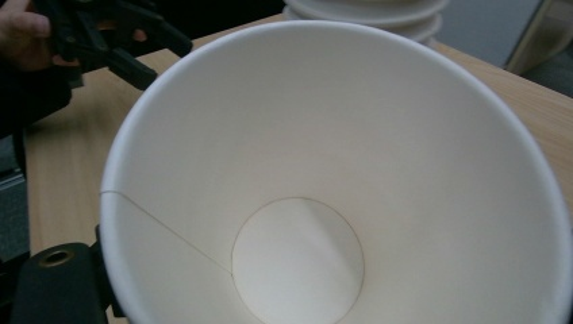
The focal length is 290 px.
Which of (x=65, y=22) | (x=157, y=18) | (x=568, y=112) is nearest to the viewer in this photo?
(x=65, y=22)

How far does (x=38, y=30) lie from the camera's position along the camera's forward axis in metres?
0.26

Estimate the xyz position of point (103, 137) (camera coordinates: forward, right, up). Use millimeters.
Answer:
(359, -225, 30)

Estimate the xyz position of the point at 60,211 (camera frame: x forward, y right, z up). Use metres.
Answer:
(0.285, -0.221, -0.049)

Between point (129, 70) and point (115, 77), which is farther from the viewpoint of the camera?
point (115, 77)

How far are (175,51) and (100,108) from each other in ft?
0.50

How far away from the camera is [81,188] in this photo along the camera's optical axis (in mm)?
303

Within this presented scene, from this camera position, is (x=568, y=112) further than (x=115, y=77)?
No

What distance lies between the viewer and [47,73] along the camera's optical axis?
30.8 cm

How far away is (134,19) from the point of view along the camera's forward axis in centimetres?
31.0

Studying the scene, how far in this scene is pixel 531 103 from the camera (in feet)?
1.22

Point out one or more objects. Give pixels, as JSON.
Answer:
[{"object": "cup", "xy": [338, 176]}]

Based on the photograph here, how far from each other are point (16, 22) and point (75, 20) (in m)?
0.04

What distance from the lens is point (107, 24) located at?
303 millimetres

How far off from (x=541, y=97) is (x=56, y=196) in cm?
58.4

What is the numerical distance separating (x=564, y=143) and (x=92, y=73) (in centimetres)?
64.6

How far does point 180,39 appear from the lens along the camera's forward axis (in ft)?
1.08

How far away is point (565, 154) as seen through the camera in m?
0.31
